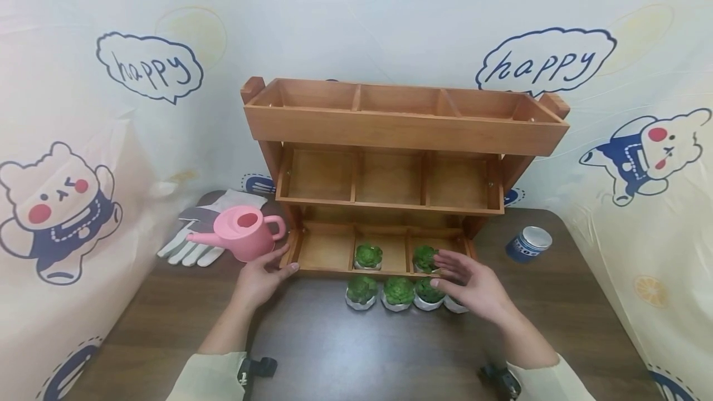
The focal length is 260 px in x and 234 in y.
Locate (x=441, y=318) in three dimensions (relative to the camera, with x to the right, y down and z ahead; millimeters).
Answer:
(152, 266, 530)

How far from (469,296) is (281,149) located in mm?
419

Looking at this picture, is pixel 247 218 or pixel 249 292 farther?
pixel 247 218

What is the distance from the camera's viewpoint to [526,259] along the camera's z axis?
627 mm

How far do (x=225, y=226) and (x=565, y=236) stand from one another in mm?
839

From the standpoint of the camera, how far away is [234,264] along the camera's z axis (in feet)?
2.001

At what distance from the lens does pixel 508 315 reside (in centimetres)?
39.0

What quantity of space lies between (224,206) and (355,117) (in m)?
0.570

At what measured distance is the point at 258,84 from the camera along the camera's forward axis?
1.165 ft

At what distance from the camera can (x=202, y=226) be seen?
670mm

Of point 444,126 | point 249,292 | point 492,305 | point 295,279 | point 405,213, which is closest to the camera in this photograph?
point 444,126

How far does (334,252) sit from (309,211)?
0.164 m

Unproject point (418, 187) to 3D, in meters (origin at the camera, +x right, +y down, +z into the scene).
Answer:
(0.101, -0.027, 0.505)

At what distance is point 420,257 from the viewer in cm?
56.7

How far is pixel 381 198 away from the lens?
498 mm

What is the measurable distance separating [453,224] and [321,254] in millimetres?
358

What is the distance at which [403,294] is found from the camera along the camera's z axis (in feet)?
1.682

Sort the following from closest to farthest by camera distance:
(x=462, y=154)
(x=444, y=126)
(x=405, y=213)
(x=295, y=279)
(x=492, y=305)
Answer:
(x=444, y=126), (x=492, y=305), (x=462, y=154), (x=295, y=279), (x=405, y=213)

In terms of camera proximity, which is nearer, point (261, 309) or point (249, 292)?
point (249, 292)

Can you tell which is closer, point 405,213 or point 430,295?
point 430,295

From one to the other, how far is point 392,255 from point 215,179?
520 mm

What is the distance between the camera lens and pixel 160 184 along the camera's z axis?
2.032ft

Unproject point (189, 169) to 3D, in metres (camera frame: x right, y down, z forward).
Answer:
(-0.428, -0.083, 0.634)
